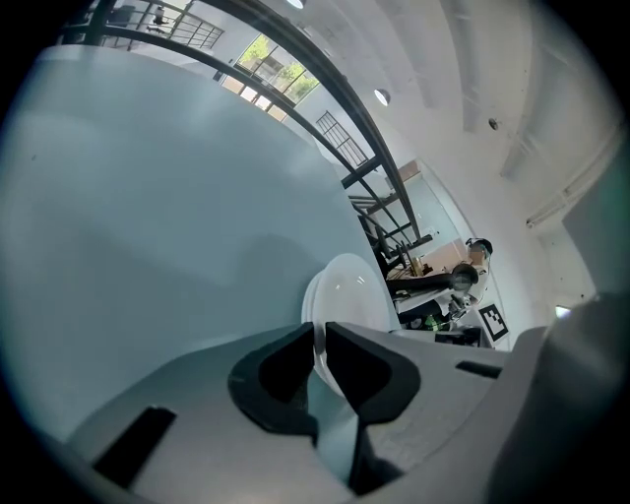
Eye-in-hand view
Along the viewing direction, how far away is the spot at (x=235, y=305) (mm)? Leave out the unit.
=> 111
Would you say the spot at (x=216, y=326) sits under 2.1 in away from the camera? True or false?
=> false
